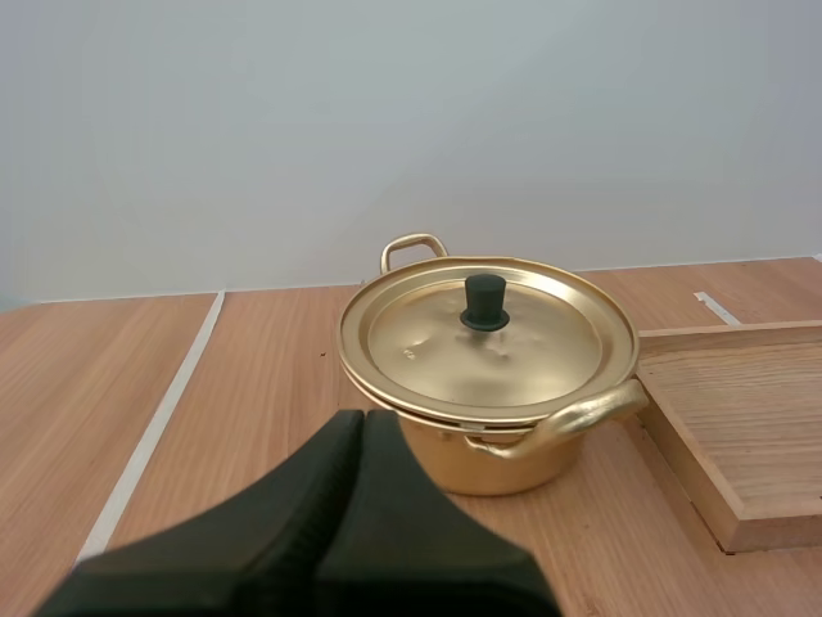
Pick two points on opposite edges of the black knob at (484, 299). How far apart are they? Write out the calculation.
Real size ≈ 3.2 cm
Endpoints: (484, 274), (484, 330)
Size in the image = 330 - 274 = 56 px
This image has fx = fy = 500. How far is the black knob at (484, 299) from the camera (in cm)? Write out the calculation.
Depth = focal length * real size / size in the image = 500 * 3.2 / 56 = 28.6 cm
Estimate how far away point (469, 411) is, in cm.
22.6
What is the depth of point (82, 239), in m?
0.448
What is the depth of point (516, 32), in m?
0.391
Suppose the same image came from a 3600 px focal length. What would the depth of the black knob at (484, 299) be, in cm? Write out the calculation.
Depth = focal length * real size / size in the image = 3600 * 3.2 / 56 = 205.7 cm
